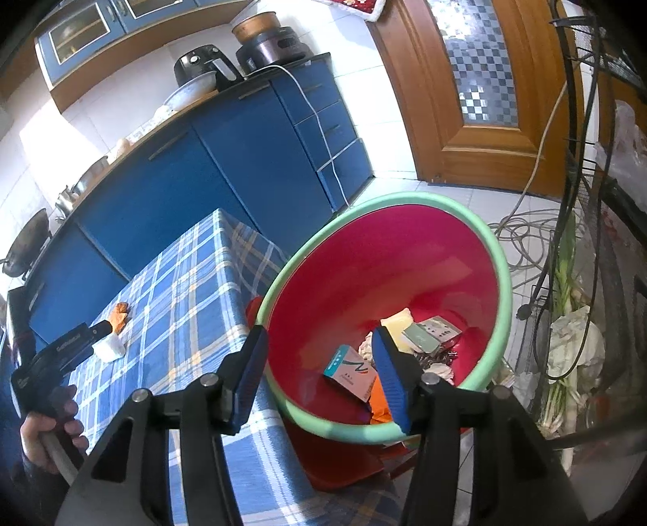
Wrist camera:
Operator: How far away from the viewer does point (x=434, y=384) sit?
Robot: 7.2 cm.
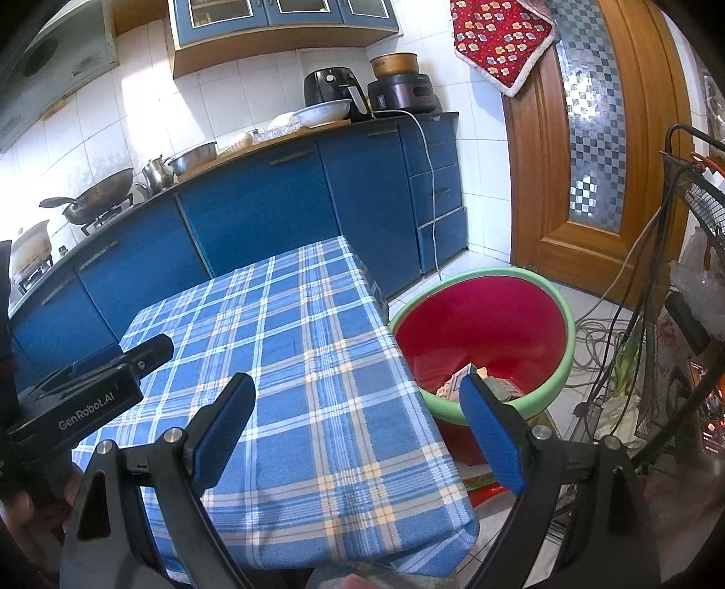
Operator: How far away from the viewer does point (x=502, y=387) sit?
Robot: 40.6 cm.
